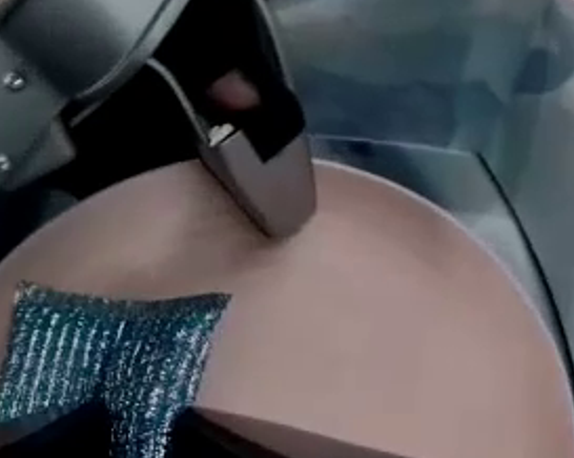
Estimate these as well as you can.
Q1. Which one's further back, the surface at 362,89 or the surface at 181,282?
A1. The surface at 362,89

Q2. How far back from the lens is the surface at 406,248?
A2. 15.3 cm

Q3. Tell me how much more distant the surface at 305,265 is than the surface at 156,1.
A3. 9.1 cm

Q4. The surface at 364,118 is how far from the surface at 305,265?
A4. 11.7 cm

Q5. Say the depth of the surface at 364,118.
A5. 21.6 cm

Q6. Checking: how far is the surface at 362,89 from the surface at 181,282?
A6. 15.7 cm

